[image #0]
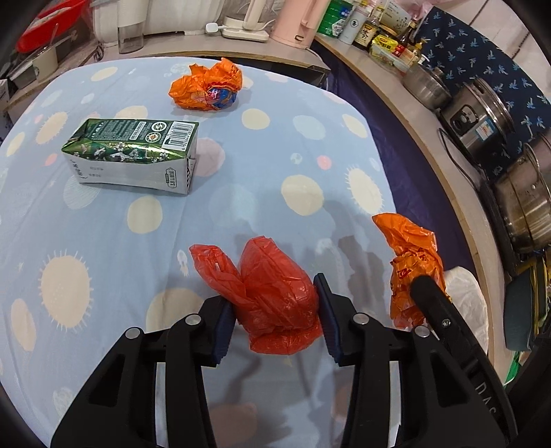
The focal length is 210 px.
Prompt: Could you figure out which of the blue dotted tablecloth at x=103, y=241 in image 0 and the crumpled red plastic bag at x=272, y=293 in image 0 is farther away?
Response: Between the blue dotted tablecloth at x=103, y=241 in image 0 and the crumpled red plastic bag at x=272, y=293 in image 0, the one lying at greater depth is the blue dotted tablecloth.

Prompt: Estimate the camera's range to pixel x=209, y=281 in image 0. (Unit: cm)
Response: Along the camera's viewing axis, pixel x=209, y=281 in image 0 is 9.7 centimeters out.

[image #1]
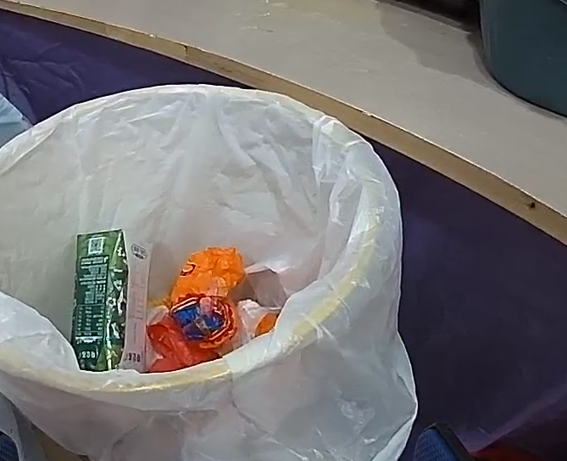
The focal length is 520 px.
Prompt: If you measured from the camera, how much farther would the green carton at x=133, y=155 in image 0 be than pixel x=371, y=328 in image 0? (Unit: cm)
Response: Along the depth axis, the green carton at x=133, y=155 in image 0 lies beyond pixel x=371, y=328 in image 0 by 5.3 centimeters.

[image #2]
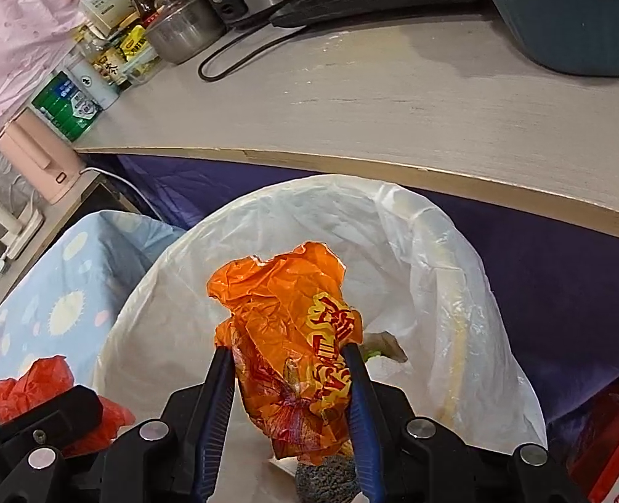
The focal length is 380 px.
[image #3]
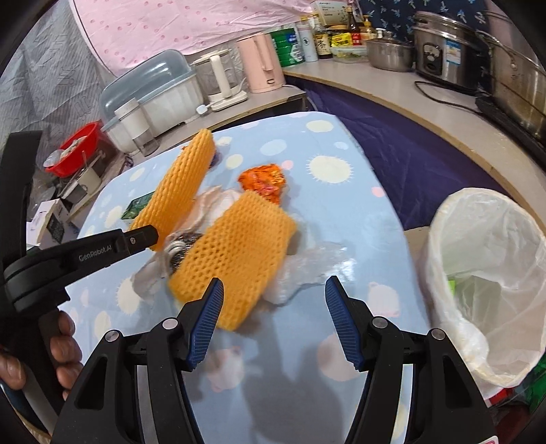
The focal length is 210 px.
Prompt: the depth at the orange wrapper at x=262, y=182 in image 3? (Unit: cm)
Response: The orange wrapper at x=262, y=182 in image 3 lies at roughly 24.8 centimeters from the camera.

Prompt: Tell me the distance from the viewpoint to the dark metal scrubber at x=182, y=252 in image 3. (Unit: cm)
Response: The range from the camera to the dark metal scrubber at x=182, y=252 in image 3 is 18.6 centimeters.

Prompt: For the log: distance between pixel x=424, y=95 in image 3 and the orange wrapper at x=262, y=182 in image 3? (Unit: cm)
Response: Measured point to point, pixel x=424, y=95 in image 3 and the orange wrapper at x=262, y=182 in image 3 are 47.9 centimeters apart.

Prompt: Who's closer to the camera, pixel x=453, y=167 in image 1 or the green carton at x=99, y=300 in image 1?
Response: Comparing pixel x=453, y=167 in image 1 with the green carton at x=99, y=300 in image 1, the nearer to the camera is pixel x=453, y=167 in image 1.

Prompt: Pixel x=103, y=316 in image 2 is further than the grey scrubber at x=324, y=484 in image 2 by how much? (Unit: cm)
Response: From the camera, pixel x=103, y=316 in image 2 is more distant than the grey scrubber at x=324, y=484 in image 2 by 5.9 centimeters.

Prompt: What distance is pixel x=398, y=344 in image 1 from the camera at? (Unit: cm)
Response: The distance from the camera to pixel x=398, y=344 in image 1 is 26.6 centimeters.

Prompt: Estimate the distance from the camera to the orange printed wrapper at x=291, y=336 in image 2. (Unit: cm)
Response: The estimated depth of the orange printed wrapper at x=291, y=336 in image 2 from the camera is 11.4 centimeters.

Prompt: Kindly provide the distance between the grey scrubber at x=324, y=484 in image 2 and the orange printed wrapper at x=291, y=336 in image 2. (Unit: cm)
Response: The distance separating the grey scrubber at x=324, y=484 in image 2 and the orange printed wrapper at x=291, y=336 in image 2 is roughly 23.7 centimeters.

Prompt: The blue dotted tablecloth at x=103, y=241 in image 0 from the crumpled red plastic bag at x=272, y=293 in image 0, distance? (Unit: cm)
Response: The blue dotted tablecloth at x=103, y=241 in image 0 and the crumpled red plastic bag at x=272, y=293 in image 0 are 14.4 centimeters apart.

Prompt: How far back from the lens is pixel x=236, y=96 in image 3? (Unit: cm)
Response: From where the picture was taken, pixel x=236, y=96 in image 3 is about 64.6 centimeters away.

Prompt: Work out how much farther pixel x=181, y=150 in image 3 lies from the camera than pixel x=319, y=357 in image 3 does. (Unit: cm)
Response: Along the depth axis, pixel x=181, y=150 in image 3 lies beyond pixel x=319, y=357 in image 3 by 28.7 centimeters.

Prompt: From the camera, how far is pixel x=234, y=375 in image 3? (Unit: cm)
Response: The estimated depth of pixel x=234, y=375 in image 3 from the camera is 16.1 centimeters.

